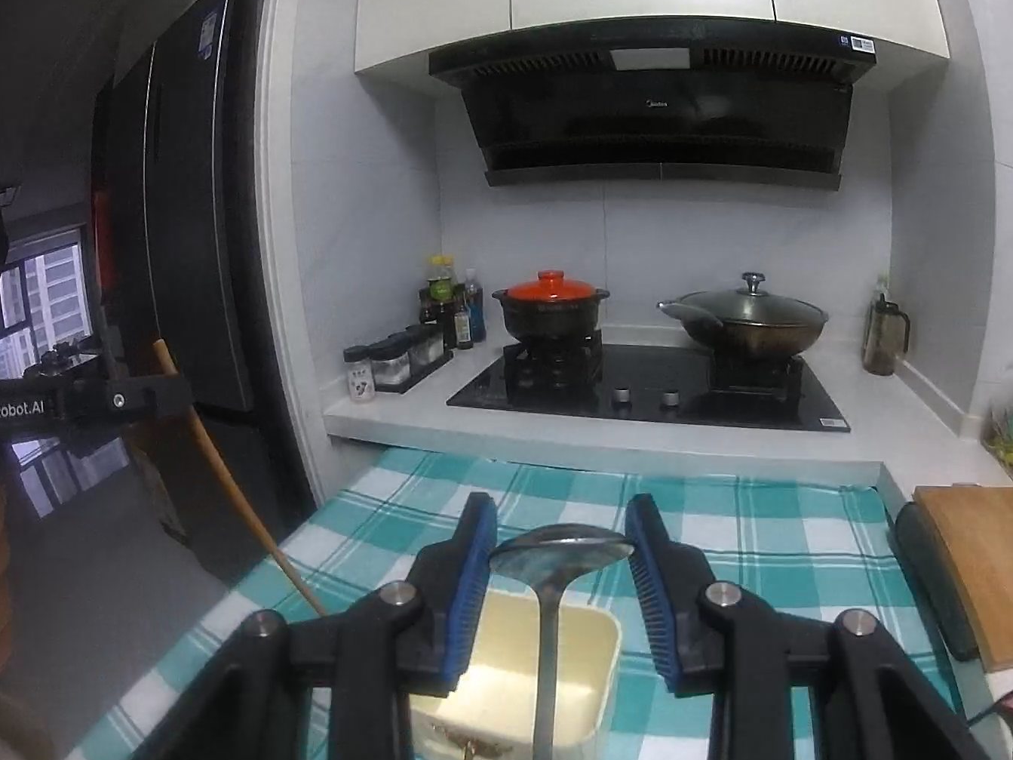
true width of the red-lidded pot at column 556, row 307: 20.1 centimeters
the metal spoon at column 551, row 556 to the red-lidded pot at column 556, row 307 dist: 82.6 centimeters
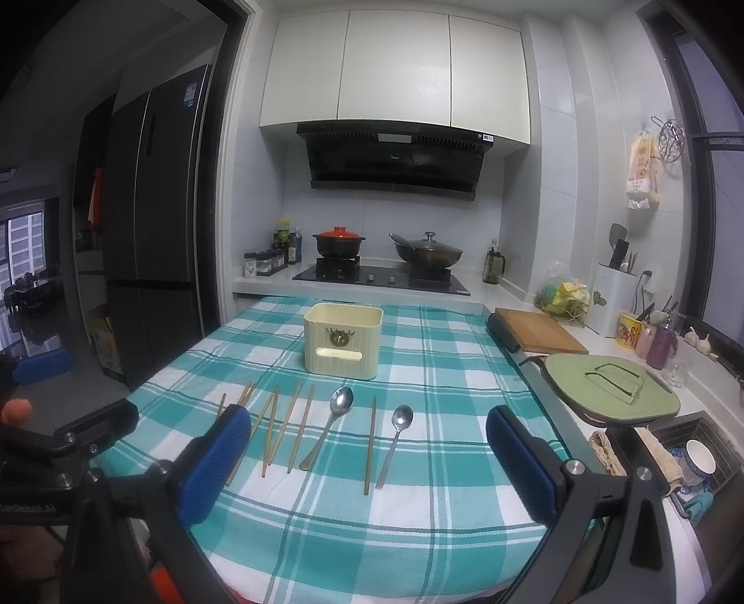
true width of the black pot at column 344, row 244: 20.0 centimeters
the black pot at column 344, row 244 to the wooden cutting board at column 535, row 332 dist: 88.5 centimeters
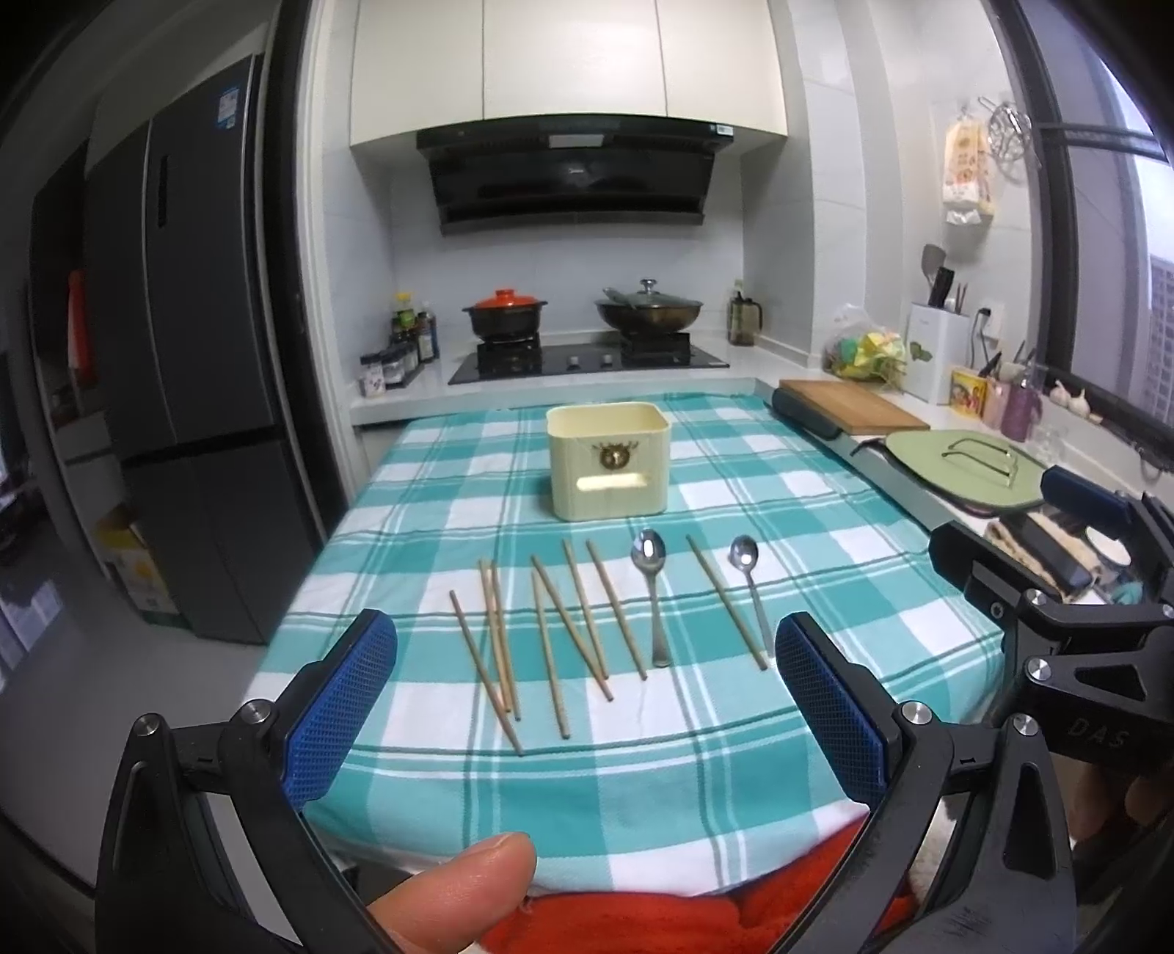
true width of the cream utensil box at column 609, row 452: 15.4 centimeters
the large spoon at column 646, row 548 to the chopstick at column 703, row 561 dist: 7.2 centimeters
